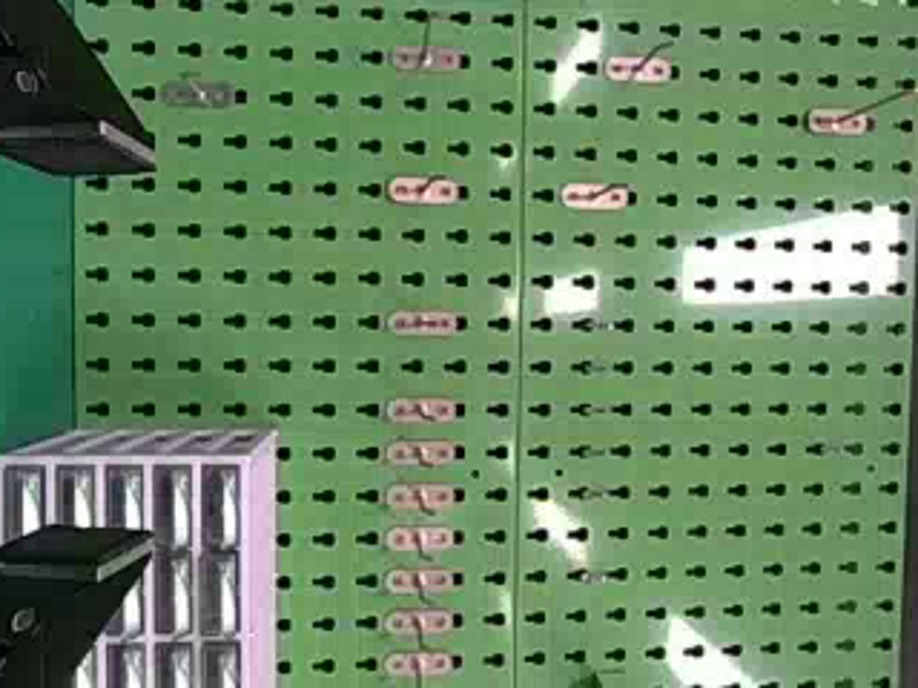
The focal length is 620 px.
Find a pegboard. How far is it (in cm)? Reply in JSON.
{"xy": [669, 371], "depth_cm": 74.6}
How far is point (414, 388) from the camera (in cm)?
70.7
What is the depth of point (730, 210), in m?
0.731
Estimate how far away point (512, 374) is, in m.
0.715
